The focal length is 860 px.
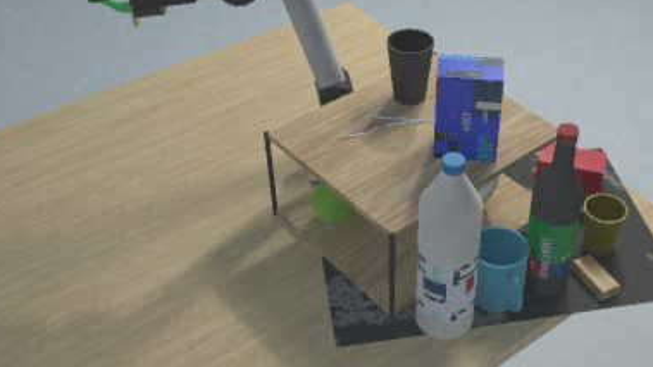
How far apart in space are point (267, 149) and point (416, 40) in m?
0.305

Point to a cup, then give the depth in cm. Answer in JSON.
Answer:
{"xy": [600, 231], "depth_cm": 135.8}

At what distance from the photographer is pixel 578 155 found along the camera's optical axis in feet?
4.947

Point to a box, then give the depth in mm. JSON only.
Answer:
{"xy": [469, 105], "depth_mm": 1258}

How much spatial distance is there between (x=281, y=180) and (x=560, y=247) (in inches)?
21.56

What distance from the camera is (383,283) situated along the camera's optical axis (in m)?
1.363

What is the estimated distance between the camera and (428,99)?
1.456 m

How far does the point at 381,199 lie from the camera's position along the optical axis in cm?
126.7

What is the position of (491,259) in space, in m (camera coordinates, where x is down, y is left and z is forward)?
(0.122, -0.266, 1.365)

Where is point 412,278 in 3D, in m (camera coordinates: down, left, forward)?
(0.151, -0.138, 1.368)

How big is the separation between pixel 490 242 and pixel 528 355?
3.050ft

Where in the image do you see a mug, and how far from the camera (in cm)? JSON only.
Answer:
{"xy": [500, 281], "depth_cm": 127.5}

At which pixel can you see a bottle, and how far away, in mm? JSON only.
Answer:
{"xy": [553, 217], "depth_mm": 1232}

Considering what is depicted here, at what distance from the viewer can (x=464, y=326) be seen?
4.198ft

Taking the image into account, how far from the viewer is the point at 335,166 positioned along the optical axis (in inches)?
52.38

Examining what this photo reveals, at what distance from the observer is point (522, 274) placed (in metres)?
1.289

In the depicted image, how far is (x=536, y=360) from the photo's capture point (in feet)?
7.050

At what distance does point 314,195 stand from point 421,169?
0.703 feet
